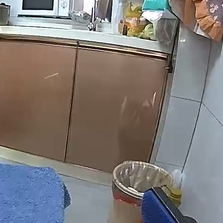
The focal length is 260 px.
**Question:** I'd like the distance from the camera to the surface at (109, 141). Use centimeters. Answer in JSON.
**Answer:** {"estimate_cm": 134}

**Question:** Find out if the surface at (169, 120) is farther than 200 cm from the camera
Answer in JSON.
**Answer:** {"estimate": false}

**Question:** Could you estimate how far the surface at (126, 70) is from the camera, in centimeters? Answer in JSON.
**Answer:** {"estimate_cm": 123}

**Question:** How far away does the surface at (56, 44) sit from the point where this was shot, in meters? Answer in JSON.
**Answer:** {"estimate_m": 1.24}

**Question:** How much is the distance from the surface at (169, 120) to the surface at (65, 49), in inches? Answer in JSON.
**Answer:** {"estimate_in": 24}

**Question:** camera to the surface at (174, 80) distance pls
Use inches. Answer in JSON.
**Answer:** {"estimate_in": 41}

